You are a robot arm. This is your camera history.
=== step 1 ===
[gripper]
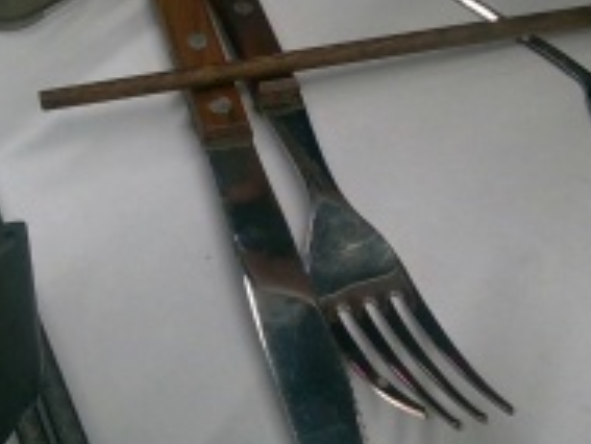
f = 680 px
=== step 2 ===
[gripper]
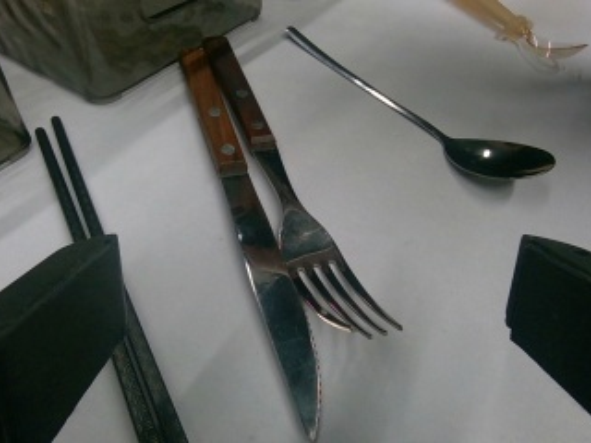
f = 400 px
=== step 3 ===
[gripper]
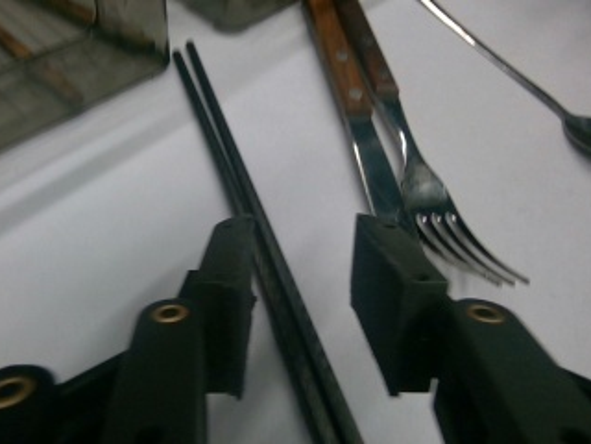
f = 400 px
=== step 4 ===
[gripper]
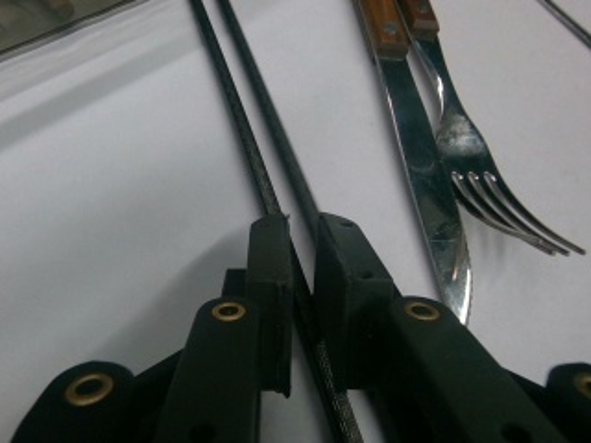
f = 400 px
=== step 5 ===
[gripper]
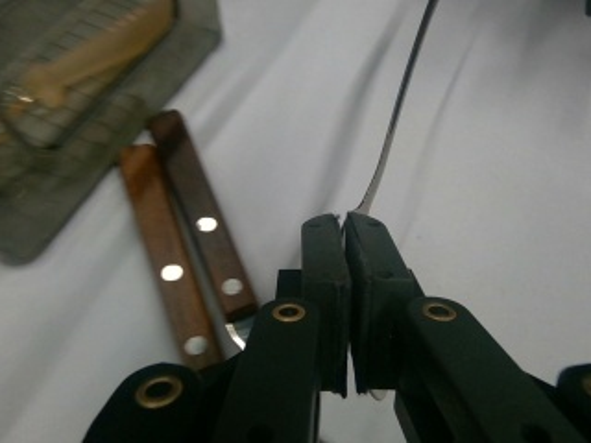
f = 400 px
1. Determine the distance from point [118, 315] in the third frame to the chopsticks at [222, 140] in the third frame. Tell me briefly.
approx 0.083 m
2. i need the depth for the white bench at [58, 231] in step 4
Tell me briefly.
Close to 0.106 m.
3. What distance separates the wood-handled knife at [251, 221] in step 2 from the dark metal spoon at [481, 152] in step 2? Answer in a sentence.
They're about 0.124 m apart.
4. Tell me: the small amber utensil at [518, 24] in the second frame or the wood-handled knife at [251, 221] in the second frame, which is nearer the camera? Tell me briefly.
Looks like the wood-handled knife.
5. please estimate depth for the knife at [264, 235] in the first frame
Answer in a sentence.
Its depth is about 0.159 m.
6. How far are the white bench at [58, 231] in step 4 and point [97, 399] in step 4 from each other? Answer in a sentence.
I get 0.070 m.
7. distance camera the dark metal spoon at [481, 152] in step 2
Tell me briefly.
Somewhere near 0.203 m.
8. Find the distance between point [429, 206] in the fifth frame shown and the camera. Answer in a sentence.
I'd say 0.170 m.
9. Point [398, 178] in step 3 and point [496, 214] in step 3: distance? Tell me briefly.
approx 0.044 m
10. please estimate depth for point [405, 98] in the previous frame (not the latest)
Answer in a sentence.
I'd estimate 0.152 m.
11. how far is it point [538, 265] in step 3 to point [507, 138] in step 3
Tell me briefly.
Roughly 0.071 m.
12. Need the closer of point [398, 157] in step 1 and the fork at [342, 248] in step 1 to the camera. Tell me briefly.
The fork at [342, 248] in step 1, it seems.
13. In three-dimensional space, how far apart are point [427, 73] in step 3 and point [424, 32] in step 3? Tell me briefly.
0.039 m or so.
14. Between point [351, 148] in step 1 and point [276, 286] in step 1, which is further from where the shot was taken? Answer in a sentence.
It's point [351, 148] in step 1.
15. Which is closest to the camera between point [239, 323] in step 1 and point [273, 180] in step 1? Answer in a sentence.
Point [239, 323] in step 1 is nearer.
